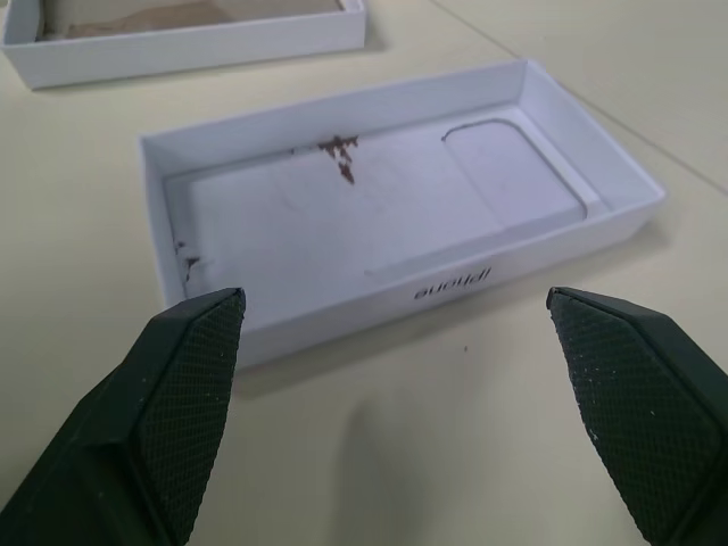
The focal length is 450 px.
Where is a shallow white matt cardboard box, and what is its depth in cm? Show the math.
Position in the image: (360, 209)
Opposite edges: (157, 259), (628, 156)
Span in the image = sqrt((628 - 157)^2 + (259 - 156)^2) = 482 px
Actual span ≈ 21.6 cm
Depth = focal length * actual span / span in the image = 450 * 21.6 / 482 = 20.2 cm
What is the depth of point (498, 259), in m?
0.175
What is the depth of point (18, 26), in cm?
26.5
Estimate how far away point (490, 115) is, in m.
0.262
